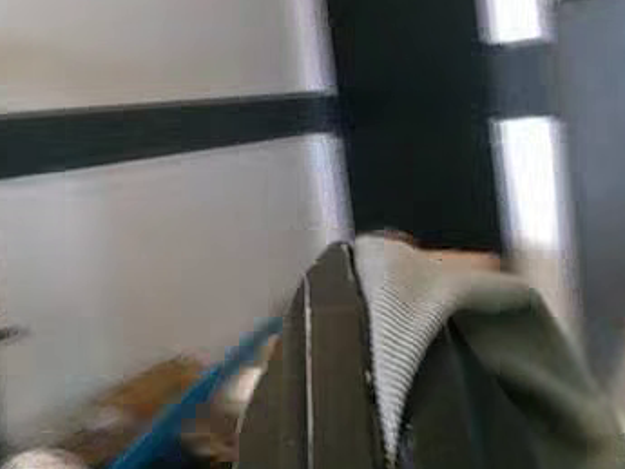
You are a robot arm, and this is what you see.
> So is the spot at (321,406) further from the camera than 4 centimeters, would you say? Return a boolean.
true
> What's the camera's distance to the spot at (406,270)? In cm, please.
That's 9.6 centimeters.
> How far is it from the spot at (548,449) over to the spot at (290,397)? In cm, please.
It's about 4.3 centimeters.
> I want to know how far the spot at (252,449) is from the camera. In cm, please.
About 7.6 centimeters from the camera.
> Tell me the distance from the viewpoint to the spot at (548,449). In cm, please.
10.3 centimeters from the camera.
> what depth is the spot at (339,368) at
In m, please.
Somewhere near 0.081 meters.
